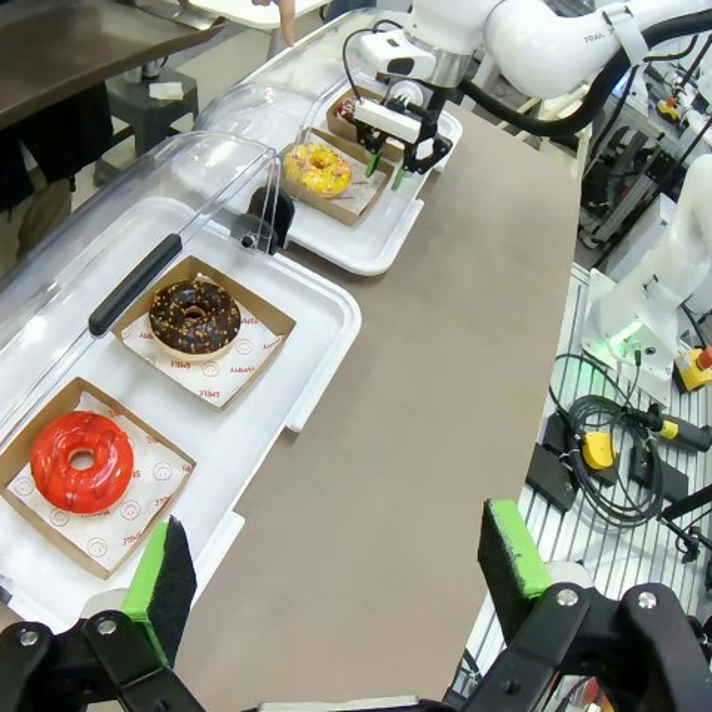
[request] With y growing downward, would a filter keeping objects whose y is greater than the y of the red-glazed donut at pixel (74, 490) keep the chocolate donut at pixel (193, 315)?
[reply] No
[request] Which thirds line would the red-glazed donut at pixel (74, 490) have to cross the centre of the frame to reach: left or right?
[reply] Right
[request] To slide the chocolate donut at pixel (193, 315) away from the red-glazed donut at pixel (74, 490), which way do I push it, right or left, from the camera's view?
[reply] Right
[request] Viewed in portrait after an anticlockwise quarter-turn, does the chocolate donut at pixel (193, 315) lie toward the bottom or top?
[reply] Bottom
